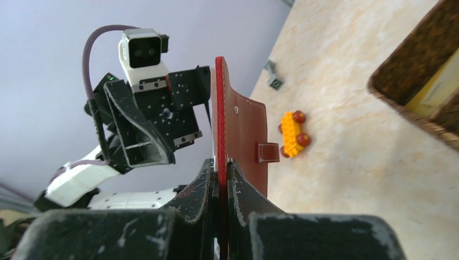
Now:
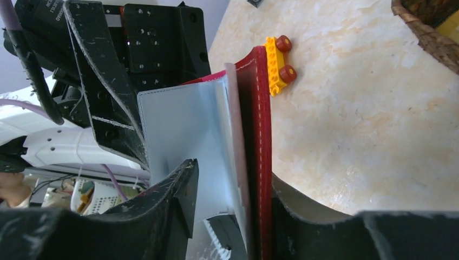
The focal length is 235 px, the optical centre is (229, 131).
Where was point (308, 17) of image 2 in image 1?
[317, 97]
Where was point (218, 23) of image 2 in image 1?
hidden
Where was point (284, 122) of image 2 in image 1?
[302, 179]
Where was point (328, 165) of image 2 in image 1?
[341, 213]
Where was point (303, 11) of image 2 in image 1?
[313, 93]
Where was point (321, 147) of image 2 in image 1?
[334, 198]
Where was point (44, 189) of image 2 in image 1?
hidden
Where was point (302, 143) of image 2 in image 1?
[318, 196]
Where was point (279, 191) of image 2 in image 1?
on the gripper
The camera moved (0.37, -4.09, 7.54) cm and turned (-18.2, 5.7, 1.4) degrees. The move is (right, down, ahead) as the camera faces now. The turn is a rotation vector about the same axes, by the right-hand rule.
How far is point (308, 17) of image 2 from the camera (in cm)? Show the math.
Same point in image 1: (317, 97)
Lens distortion: small
With the camera's turn undone = (317, 97) rotated by (18.2, -5.7, -1.4) degrees = (297, 15)
Parallax in x = 297 − 308 = -11 px
Pixels from centre = 297 − 229 = 68 px
Depth = (focal length × move right − pixels from centre × move ahead) ÷ parallax = (235 × 0.37 − 68 × 7.54) ÷ (-11) = (86.95 − 512.72) ÷ (-11) = -425.77 ÷ (-11) = 38.7 cm
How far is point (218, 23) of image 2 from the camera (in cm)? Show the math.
Same point in image 1: hidden, so can't triangulate
Depth by eye ≈ 71.6 cm
